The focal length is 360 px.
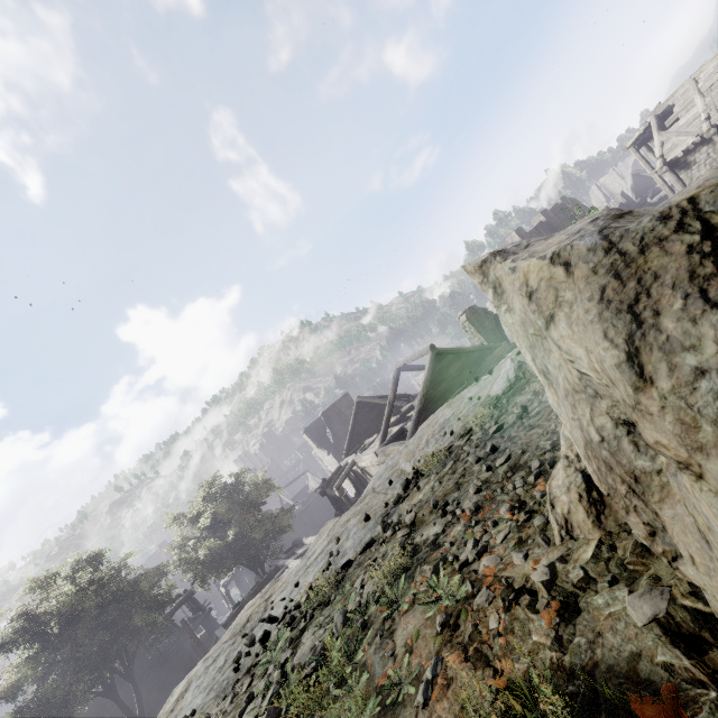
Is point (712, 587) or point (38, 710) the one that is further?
point (38, 710)

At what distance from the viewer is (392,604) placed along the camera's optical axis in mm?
2445

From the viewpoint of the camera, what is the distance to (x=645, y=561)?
56.4 inches

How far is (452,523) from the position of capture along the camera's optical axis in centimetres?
284

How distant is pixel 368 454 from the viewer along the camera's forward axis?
2253 cm

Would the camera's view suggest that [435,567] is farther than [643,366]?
Yes

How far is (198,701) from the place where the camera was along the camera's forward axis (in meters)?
4.01

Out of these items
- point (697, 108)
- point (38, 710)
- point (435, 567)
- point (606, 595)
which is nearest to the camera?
point (606, 595)

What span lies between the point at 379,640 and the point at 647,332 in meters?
2.37

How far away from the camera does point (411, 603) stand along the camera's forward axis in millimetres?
2342

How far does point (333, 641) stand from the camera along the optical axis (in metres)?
2.53

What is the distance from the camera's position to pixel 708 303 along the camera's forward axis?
30.1 inches

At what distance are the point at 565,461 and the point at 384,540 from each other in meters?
2.24

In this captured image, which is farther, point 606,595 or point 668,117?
point 668,117

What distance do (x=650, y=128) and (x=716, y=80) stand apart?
8.45m

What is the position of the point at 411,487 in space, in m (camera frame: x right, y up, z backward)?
(0.69, -1.71, -4.78)

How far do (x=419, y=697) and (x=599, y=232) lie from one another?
2030mm

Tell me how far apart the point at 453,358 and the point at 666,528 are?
1877 centimetres

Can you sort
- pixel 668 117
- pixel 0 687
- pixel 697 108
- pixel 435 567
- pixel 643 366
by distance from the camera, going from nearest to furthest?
1. pixel 643 366
2. pixel 435 567
3. pixel 0 687
4. pixel 697 108
5. pixel 668 117

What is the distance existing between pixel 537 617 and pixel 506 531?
0.65 metres

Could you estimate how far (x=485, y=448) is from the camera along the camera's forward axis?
12.1ft

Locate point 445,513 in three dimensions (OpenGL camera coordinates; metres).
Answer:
(0.72, -1.28, -2.97)

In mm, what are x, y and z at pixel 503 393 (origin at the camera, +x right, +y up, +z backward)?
(1788, -424, -4453)
